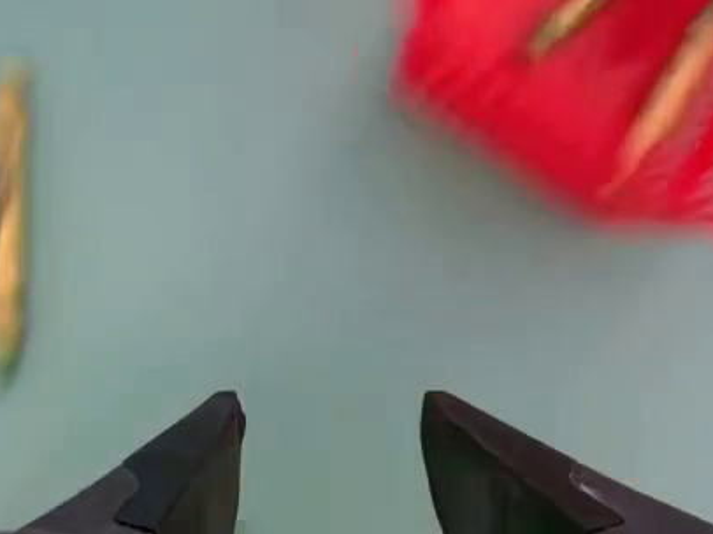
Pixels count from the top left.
What's the forward offset of the red basket at pixel 608,88 from the fingertips along the tool axis? Measure in cm.
12.4 centimetres.
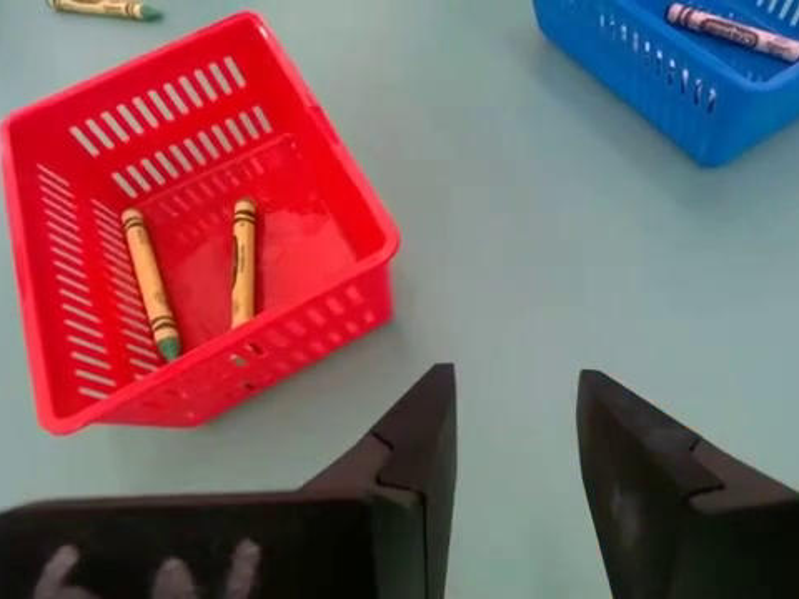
What's the forward offset of the blue basket at pixel 688,75 from the fingertips along the tool axis? Measure in cm.
13.0 centimetres.
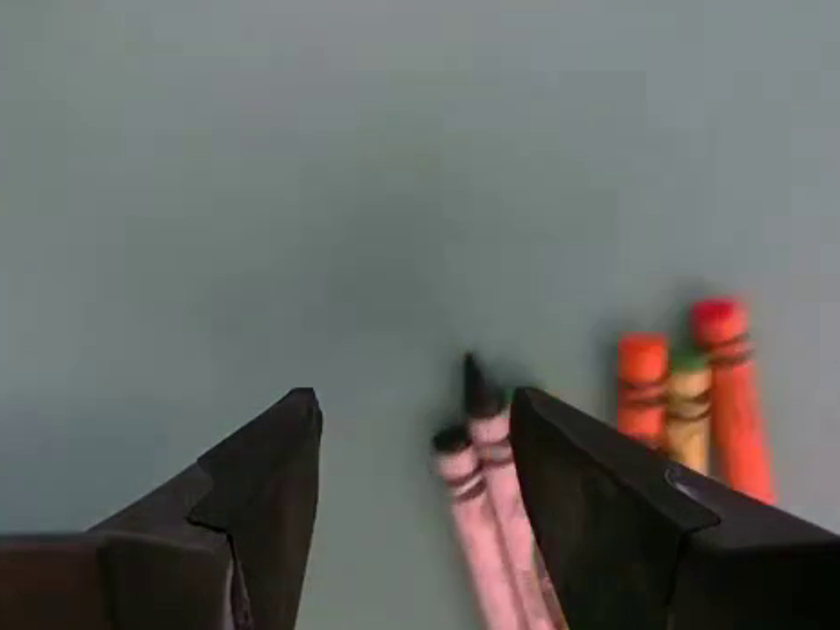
What's the forward offset of the crayons at pixel 683,415 from the fingertips along the tool axis? Measure in cm.
2.0 centimetres.
